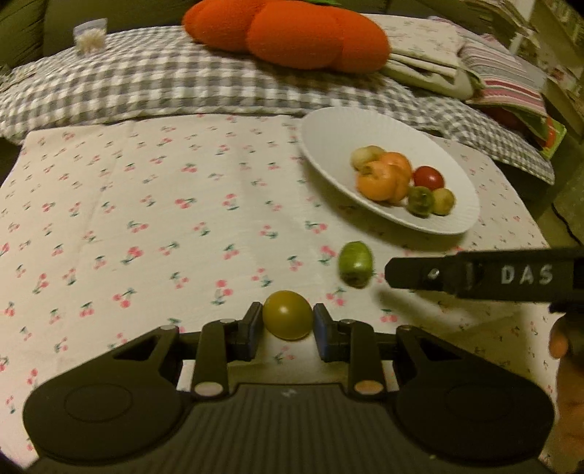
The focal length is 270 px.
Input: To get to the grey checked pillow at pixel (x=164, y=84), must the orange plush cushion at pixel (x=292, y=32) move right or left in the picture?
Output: left
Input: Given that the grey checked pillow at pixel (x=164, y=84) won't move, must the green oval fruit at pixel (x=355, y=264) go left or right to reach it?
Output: left
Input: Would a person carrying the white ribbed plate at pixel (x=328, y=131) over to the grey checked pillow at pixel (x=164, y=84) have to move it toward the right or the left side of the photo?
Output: left
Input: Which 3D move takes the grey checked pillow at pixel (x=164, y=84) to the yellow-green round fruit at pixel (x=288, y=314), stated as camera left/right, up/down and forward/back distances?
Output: right 16.0 centimetres; down 24.7 centimetres; back 13.1 centimetres
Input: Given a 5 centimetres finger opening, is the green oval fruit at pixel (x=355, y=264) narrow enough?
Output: yes
